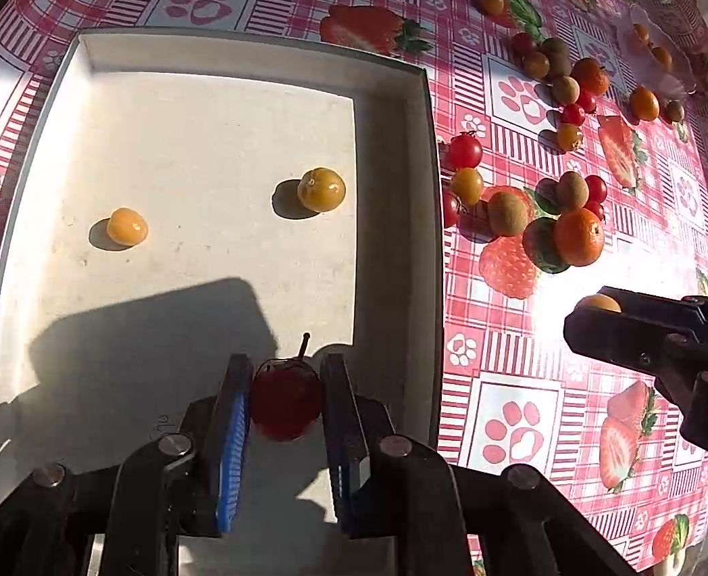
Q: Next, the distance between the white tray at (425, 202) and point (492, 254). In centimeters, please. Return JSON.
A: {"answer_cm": 6.3}
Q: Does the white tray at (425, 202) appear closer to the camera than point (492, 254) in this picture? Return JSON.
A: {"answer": true}
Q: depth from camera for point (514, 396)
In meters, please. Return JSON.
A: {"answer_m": 0.238}
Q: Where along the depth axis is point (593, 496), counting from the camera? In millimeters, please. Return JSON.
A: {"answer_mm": 246}
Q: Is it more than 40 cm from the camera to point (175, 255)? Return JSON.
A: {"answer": false}
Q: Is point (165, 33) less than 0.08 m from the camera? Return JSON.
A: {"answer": false}
